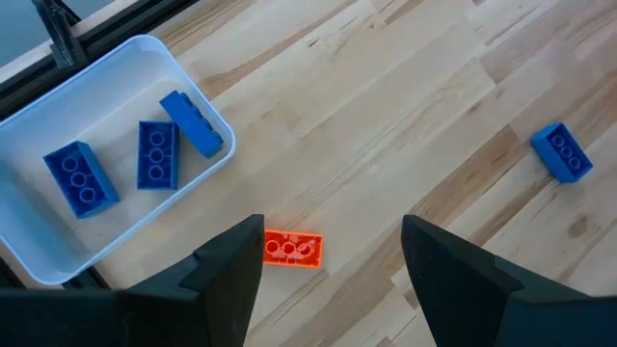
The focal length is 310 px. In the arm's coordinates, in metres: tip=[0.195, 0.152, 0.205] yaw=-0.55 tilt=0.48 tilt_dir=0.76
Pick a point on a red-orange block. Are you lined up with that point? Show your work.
Red-orange block: pixel (294, 249)
Where the gripper would land: (293, 217)
Gap right in the image ≈ 0.000 m
Gap up in the image ≈ -0.029 m
Image right, in the arm's axes = (cos(yaw), sin(yaw)) = (cos(-0.55), sin(-0.55)) = (0.853, -0.523)
Image up, in the arm's axes = (-sin(yaw), cos(yaw)) = (0.523, 0.853)
Move = gap right × image right + gap up × image up = 0.000 × (0.853, -0.523) + (-0.029) × (0.523, 0.853) = (-0.015, -0.025) m
Goal = tip + move = (0.195, 0.152) + (-0.015, -0.025) = (0.180, 0.127) m
Length of the move = √((-0.015)² + (-0.025)²) = 0.029 m
Lined up (within 0.02 m)? 0.029 ≥ 0.02, so no
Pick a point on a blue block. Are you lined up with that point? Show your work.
Blue block: pixel (73, 165)
Where the gripper would land: (293, 217)
Gap right in the image ≈ -0.201 m
Gap up in the image ≈ 0.049 m
Image right, in the arm's axes = (cos(yaw), sin(yaw)) = (cos(-0.55), sin(-0.55)) = (0.853, -0.523)
Image up, in the arm's axes = (-sin(yaw), cos(yaw)) = (0.523, 0.853)
Move = gap right × image right + gap up × image up = -0.201 × (0.853, -0.523) + 0.049 × (0.523, 0.853) = (-0.146, 0.147) m
Goal = tip + move = (0.195, 0.152) + (-0.146, 0.147) = (0.049, 0.299) m
Length of the move = √((-0.146)² + 0.147²) = 0.207 m
Lined up (within 0.02 m)? 0.207 ≥ 0.02, so no
